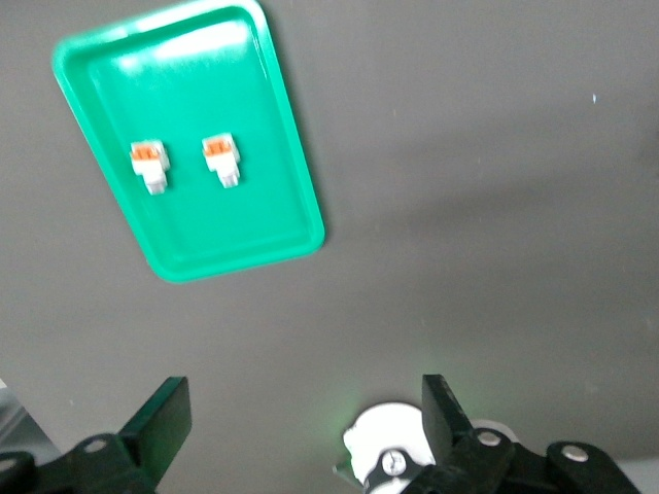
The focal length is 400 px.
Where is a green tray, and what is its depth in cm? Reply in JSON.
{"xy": [181, 74], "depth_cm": 49.5}
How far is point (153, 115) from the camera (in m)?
0.517
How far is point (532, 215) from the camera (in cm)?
56.7
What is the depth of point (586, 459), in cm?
9.3
